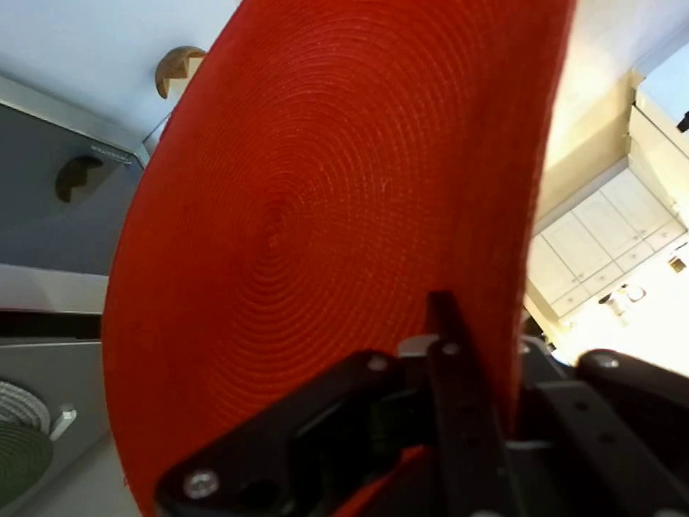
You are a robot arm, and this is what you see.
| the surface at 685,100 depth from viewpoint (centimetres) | 321.0 |
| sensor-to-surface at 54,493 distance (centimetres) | 65.7 |
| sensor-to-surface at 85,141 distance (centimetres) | 62.2 |
